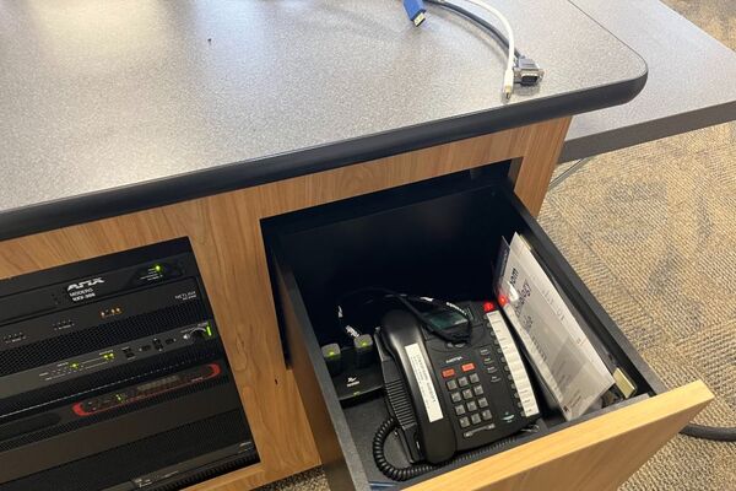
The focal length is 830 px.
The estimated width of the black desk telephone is 212 mm.
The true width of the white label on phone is 18 mm.
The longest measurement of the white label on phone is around 98 mm.
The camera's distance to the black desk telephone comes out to 1058 mm.
